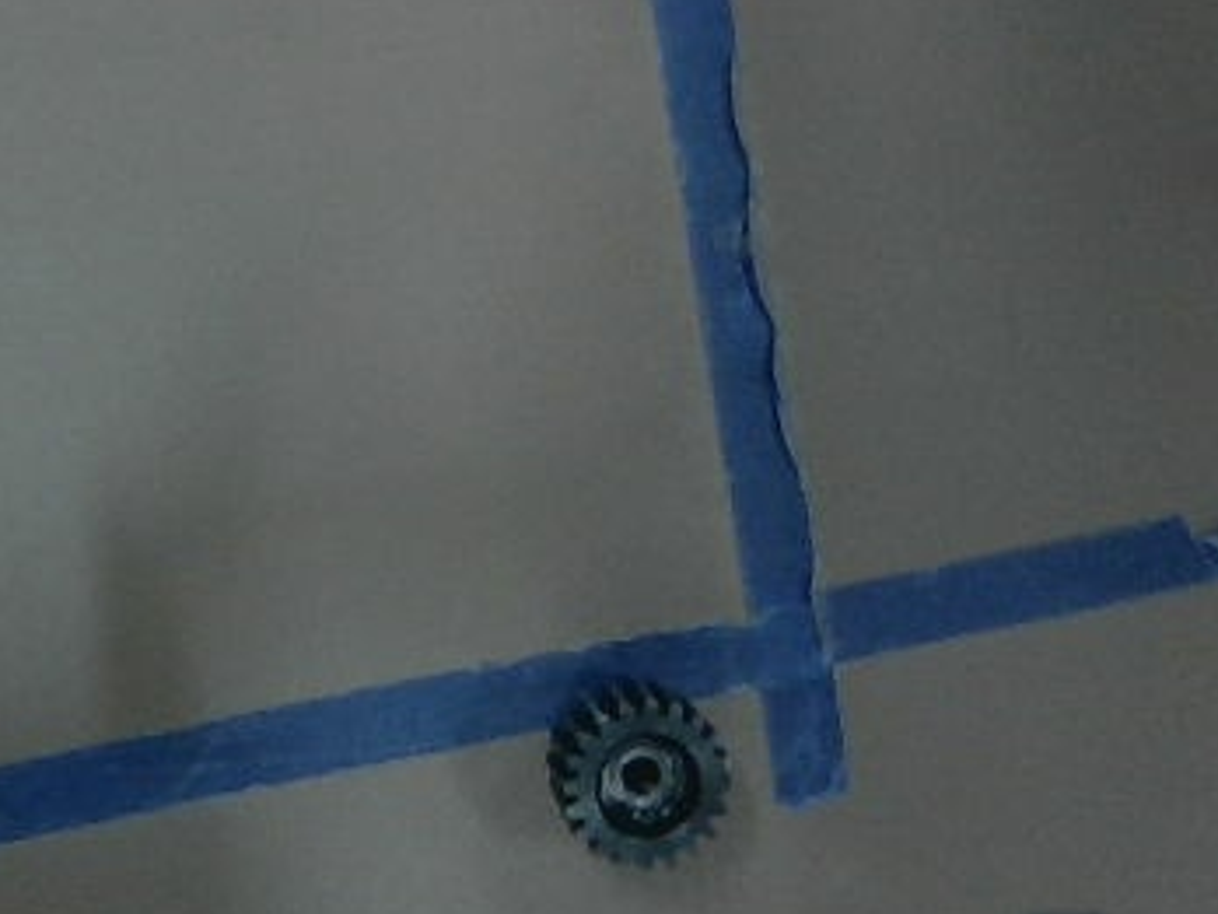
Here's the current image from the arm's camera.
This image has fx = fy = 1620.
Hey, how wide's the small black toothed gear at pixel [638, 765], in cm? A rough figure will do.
About 2 cm.
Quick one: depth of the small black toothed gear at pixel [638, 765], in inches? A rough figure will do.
It's about 8 in away.
